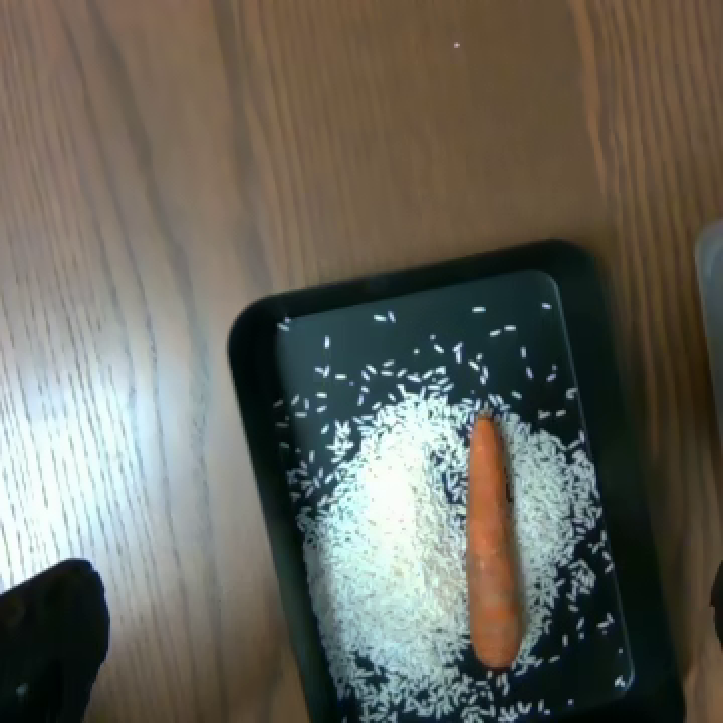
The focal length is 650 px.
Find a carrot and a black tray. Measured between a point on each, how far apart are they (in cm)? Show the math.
Carrot: pixel (489, 553), depth ≈ 34.6 cm
Black tray: pixel (533, 282), depth ≈ 36.1 cm
Gap in the image plane ≈ 14.8 cm
Depth gap = 36.1 − 34.6 = 1.5 cm
Total distance = √(gap in the image plane² + depth gap²) = √(14.8² + 1.5²) = 14.9 cm
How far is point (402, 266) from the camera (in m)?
0.358
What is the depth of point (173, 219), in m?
0.347
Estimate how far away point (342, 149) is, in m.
0.355
